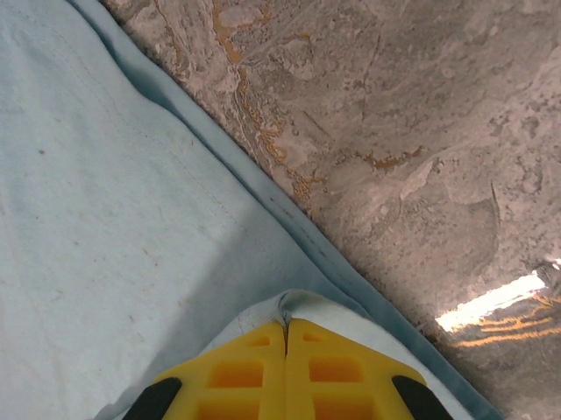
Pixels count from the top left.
* **the spot at pixel (x=469, y=262) depth estimate (centimetres):** 11.0
* **depth at the spot at pixel (x=391, y=122) (centimetres):** 10.3
* **the spot at pixel (x=391, y=122) ↔ the spot at pixel (x=387, y=234) distance (centimetres):** 3.7
* **depth to the spot at pixel (x=419, y=295) (centimetres):** 12.0
* **lens-to-spot at pixel (x=535, y=237) distance (centimetres):** 10.1
* **camera range to the spot at pixel (x=26, y=137) (centimetres):** 15.6
* **the spot at pixel (x=113, y=224) depth (centimetres):** 15.7
